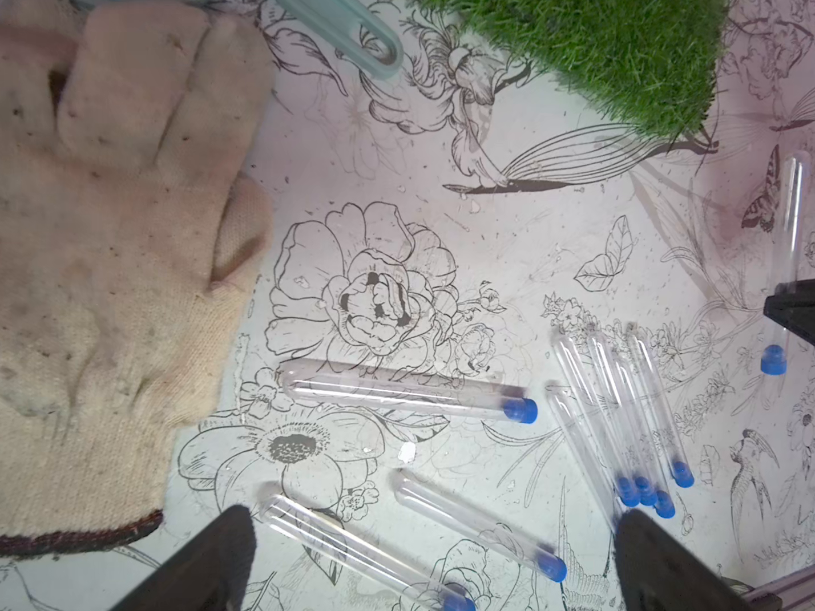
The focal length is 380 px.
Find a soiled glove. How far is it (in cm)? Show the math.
Pixel: (69, 262)
Edge pixels: (91, 11), (91, 551)
Apparent size = 551 − 11 = 540 px
True size ≈ 19.6 cm
Distance = focal length × true size ÷ apparent size = 380 × 19.6 ÷ 540 = 13.8 cm
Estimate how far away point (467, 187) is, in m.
0.230
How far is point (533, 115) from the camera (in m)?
0.246
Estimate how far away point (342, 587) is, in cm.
22.1
